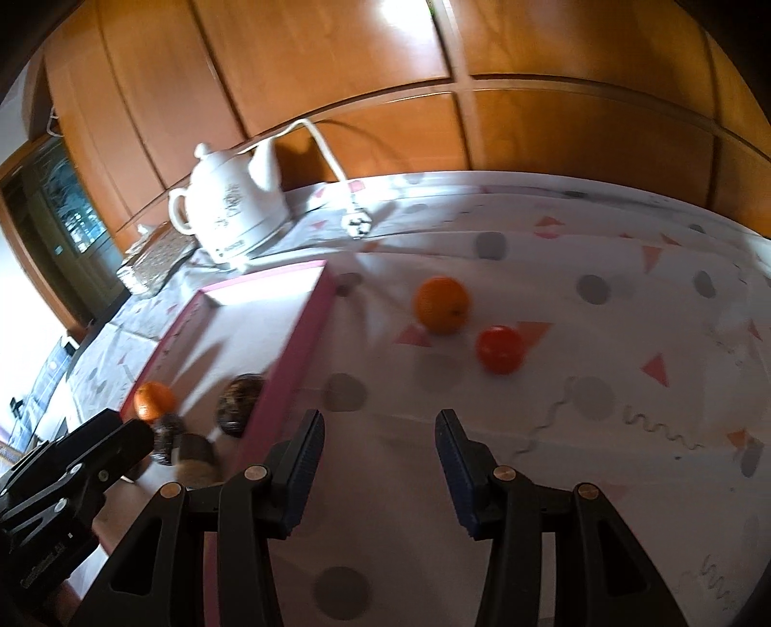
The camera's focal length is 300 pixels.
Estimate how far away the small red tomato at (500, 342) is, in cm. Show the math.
True size ≈ 2.9 cm
Edge pixels: (500, 325), (500, 374)
Size in the image = 374 − 325 = 49 px
Distance = focal length × true size / size in the image = 300 × 2.9 / 49 = 17.8 cm
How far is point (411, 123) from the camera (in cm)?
32.9
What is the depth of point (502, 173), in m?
0.321
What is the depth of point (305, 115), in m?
0.361
